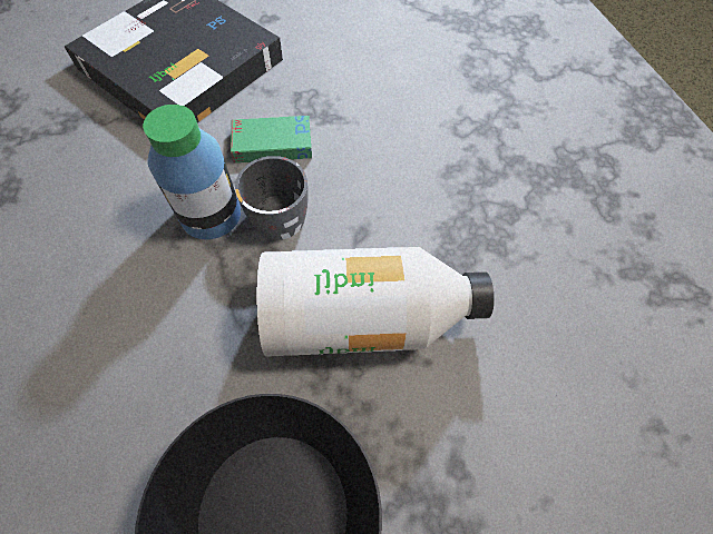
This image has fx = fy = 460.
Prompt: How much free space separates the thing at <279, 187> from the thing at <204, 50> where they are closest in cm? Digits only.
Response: 9.6

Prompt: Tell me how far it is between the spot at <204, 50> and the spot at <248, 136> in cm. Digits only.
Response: 9.9

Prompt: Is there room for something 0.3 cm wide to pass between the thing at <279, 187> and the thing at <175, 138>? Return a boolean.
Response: True

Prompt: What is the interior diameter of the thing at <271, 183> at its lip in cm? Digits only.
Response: 4.6

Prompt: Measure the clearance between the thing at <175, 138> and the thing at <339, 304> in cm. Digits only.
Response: 5.4

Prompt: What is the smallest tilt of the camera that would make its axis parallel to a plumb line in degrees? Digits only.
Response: 27

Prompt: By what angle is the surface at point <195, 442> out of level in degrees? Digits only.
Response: 75

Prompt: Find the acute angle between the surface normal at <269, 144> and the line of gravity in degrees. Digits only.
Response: 2

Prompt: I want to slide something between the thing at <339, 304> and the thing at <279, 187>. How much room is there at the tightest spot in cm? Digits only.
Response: 2.9

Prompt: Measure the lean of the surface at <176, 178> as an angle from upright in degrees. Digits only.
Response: 28

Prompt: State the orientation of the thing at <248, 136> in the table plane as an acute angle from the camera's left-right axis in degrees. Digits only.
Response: 6

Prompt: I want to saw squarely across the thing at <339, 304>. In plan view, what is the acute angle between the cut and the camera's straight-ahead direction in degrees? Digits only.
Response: 3

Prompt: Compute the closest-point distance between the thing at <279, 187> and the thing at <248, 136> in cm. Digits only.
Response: 3.3

